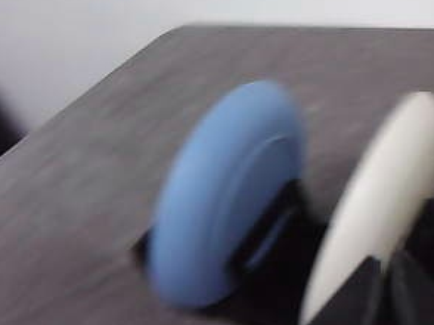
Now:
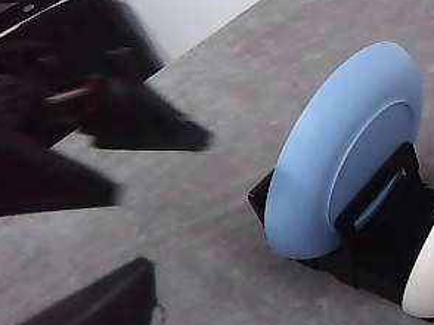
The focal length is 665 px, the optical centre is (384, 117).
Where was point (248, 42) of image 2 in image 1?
[120, 100]
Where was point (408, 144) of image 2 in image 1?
[293, 181]
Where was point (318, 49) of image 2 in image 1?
[195, 101]
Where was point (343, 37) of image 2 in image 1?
[220, 88]
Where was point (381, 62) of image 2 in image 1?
[261, 99]
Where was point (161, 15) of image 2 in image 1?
[20, 85]
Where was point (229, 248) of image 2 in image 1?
[114, 312]
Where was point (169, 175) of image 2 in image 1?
[41, 244]
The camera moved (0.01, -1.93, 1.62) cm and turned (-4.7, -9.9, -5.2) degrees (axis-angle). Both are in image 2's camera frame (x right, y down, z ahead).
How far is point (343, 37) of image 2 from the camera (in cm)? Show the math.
Same point in image 1: (220, 88)
Lens distortion: small
With the camera's turn undone = (220, 88) rotated by (4.7, 9.9, 5.2) degrees = (343, 25)
Shift in y = 25 − 37 = -12 px
Pixels from centre = 25 − 117 = -92 px
Depth = (focal length × move down − pixels from centre × move ahead) ÷ shift = (665 × (-1.93) − (-92) × 1.62) ÷ (-12) = (-1283.45 − (-149.04)) ÷ (-12) = -1134.41 ÷ (-12) = 94.5 cm
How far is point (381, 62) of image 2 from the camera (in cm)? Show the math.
Same point in image 1: (261, 99)
Lens distortion: small
With the camera's turn undone = (261, 99) rotated by (4.7, 9.9, 5.2) degrees = (381, 39)
Shift in y = 39 − 62 = -23 px
Pixels from centre = 39 − 117 = -78 px
Depth = (focal length × move down − pixels from centre × move ahead) ÷ shift = (665 × (-1.93) − (-78) × 1.62) ÷ (-23) = (-1283.45 − (-126.36)) ÷ (-23) = -1157.09 ÷ (-23) = 50.3 cm
